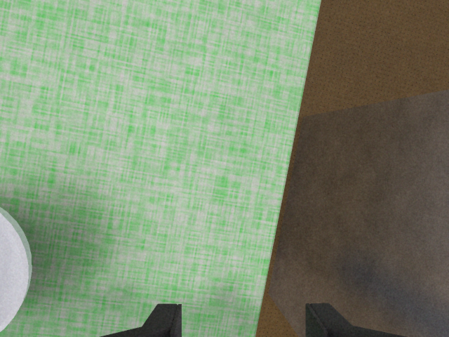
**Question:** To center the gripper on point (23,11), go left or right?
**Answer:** left

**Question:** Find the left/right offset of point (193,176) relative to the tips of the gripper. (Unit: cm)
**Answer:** left: 2.8

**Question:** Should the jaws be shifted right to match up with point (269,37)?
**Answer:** yes

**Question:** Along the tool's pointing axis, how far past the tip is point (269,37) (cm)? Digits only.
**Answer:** 14.1

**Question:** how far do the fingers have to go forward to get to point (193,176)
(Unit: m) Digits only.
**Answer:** 0.138

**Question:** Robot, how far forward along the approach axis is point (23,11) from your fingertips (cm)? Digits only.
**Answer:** 11.4

